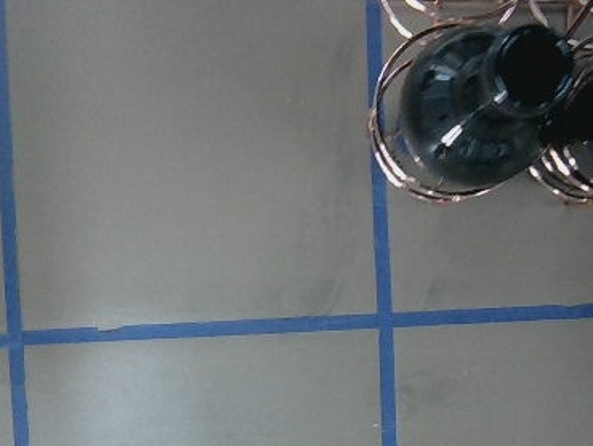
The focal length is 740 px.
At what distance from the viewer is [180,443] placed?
0.497 m

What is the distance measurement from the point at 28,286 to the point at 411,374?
0.850ft

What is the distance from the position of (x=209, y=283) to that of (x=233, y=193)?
0.201 ft

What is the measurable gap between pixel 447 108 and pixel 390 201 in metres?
0.184

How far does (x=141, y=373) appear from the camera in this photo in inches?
19.70

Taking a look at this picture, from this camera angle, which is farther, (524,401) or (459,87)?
(524,401)

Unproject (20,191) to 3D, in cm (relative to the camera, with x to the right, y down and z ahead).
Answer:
(-17.9, -2.0, 50.9)

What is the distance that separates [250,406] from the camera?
49.4cm

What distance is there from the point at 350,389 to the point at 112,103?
243mm

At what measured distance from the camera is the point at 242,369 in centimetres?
49.4

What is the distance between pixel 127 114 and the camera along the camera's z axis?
1.652ft

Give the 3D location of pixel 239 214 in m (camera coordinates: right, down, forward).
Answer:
(-0.037, -0.005, 0.496)

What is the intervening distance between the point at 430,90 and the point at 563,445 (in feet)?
0.940

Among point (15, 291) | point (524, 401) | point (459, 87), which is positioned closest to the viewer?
point (459, 87)

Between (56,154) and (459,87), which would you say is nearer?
(459,87)

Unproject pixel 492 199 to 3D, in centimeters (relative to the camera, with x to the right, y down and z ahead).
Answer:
(12.9, -1.6, 48.1)

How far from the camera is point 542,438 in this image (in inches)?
18.72

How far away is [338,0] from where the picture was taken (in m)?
0.492

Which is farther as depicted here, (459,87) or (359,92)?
(359,92)

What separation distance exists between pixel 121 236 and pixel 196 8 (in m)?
0.156

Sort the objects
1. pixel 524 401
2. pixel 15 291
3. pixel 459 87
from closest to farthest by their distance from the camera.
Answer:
pixel 459 87, pixel 524 401, pixel 15 291

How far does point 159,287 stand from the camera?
50.0 cm

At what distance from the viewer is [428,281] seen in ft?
1.588
